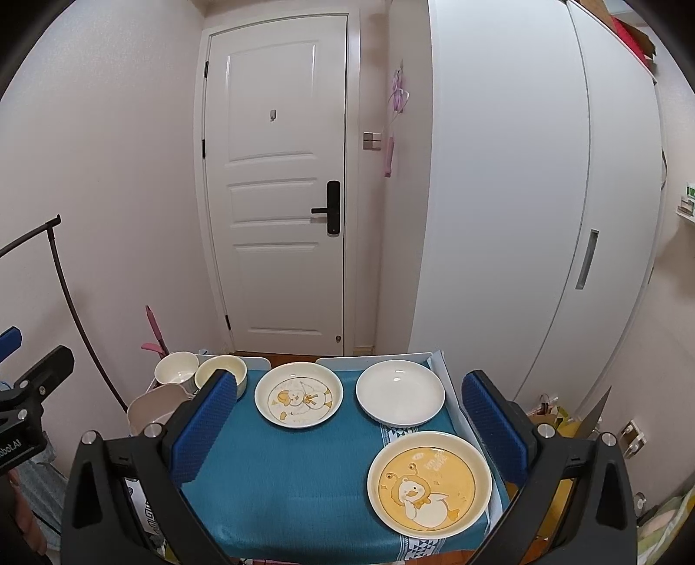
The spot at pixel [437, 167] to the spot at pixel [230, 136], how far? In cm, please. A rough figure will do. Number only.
121
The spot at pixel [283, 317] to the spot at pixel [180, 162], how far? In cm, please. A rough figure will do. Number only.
117
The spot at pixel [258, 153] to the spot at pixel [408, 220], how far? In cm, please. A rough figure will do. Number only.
96
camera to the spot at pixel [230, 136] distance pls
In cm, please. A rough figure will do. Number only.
118
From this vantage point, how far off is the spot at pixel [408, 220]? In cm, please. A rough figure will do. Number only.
83
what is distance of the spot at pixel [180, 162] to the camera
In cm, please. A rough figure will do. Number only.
110
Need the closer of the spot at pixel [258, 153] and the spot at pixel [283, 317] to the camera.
spot at pixel [258, 153]
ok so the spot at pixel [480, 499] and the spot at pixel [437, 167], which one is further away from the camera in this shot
spot at pixel [437, 167]
